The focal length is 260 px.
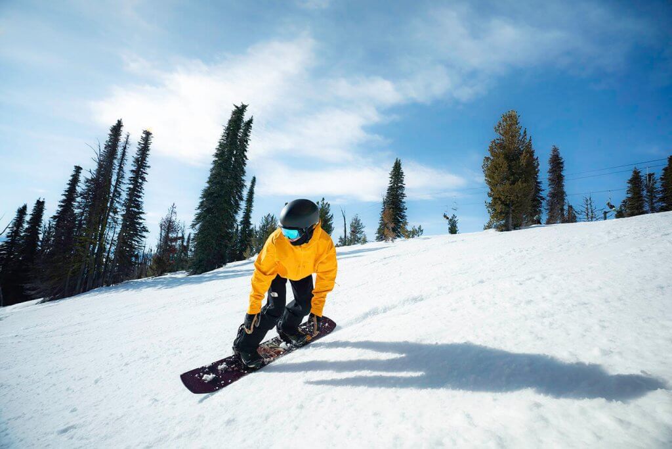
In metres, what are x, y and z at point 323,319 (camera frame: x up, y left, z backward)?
(-1.47, 0.20, -3.97)

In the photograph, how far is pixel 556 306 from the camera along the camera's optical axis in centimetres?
313

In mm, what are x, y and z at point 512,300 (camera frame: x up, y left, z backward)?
(-1044, -2425, -3520)

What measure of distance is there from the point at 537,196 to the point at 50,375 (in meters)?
49.5

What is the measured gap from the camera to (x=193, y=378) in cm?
299

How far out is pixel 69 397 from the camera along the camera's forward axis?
10.2 feet

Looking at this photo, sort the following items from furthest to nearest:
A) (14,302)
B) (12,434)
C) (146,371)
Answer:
(14,302)
(146,371)
(12,434)

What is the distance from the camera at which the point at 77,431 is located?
2395 millimetres

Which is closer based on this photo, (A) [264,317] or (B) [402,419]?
(B) [402,419]

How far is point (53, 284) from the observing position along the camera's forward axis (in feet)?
75.4

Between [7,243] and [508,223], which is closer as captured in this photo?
[508,223]

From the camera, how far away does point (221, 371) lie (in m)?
3.11

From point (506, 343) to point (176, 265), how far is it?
4682 centimetres

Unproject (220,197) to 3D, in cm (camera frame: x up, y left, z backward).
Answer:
(261, 1122, -2486)

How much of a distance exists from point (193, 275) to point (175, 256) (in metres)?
31.3

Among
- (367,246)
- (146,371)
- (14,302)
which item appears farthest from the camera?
(14,302)

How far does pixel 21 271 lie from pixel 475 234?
180 feet

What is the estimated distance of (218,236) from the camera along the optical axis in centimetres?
2412

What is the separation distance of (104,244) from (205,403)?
1167 inches

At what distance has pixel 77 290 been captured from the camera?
23141mm

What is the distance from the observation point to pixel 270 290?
3.45 metres

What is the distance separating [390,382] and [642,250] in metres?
6.53

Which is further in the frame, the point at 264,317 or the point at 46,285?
the point at 46,285
